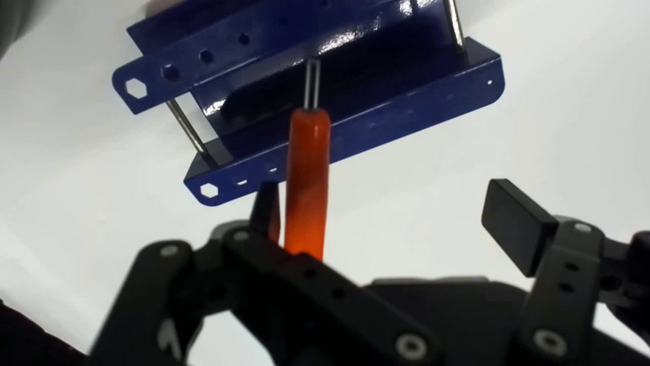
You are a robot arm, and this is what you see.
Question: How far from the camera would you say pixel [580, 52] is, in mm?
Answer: Close to 313mm.

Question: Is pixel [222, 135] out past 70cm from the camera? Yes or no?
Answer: No

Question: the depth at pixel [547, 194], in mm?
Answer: Pixel [547, 194] sits about 388mm away.

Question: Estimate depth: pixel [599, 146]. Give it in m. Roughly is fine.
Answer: 0.36m from the camera.

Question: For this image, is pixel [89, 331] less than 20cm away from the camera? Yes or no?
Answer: No

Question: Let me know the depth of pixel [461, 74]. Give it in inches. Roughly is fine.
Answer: 9in or so.

